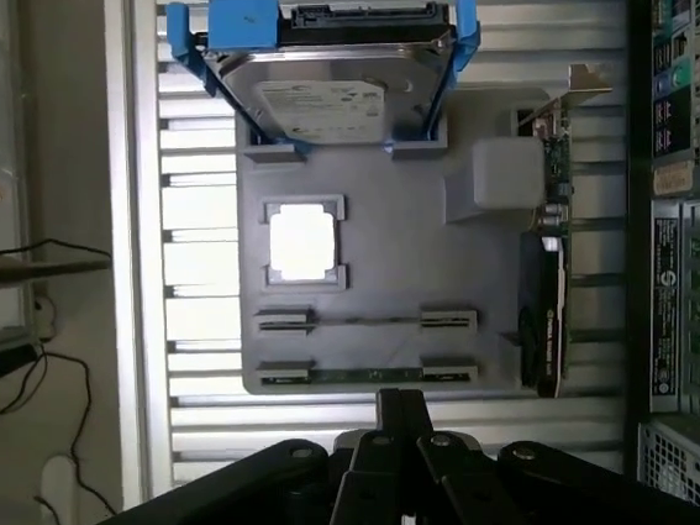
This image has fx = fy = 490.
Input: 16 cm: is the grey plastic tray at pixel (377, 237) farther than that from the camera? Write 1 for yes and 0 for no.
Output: 1
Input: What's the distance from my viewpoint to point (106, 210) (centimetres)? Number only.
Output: 118.1
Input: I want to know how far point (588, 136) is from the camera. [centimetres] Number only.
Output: 33.3
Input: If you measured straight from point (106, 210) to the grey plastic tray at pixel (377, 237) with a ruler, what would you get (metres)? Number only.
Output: 1.046
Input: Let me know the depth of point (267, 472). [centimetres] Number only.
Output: 9.4
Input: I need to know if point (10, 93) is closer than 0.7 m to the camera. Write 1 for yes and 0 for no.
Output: 0
